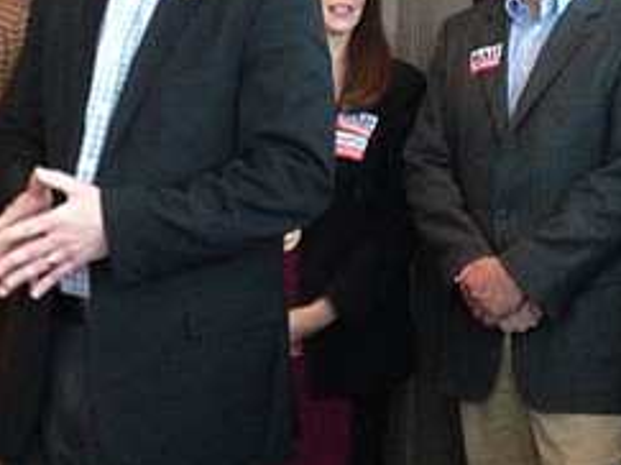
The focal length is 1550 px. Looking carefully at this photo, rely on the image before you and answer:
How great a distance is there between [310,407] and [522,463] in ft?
1.70

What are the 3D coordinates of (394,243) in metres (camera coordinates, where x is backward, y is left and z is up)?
(-3.46, -0.19, -0.03)

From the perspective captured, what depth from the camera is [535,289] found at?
2.94m

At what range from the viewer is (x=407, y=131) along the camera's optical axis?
3.54 m

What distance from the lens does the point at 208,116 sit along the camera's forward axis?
7.73ft

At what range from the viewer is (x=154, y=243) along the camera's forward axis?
2.25 meters

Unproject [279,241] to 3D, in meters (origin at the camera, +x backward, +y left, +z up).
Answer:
(-2.48, 0.05, -0.01)

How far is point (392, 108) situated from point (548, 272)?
0.73 m

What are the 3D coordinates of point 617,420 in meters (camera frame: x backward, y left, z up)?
(-3.06, -0.61, -0.38)

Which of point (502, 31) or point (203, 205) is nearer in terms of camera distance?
point (203, 205)

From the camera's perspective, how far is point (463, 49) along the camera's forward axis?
10.9 ft

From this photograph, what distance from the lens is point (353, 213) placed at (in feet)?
11.3

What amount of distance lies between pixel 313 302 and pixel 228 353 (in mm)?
1000

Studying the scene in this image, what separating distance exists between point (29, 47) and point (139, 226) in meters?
0.56

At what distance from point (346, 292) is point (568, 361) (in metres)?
0.56

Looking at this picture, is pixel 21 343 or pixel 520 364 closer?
pixel 21 343

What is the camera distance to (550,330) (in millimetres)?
3060

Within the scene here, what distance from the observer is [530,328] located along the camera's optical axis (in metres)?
3.07

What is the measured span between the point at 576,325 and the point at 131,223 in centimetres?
113

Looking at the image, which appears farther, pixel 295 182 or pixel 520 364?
pixel 520 364

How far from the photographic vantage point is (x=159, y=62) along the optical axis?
236 centimetres
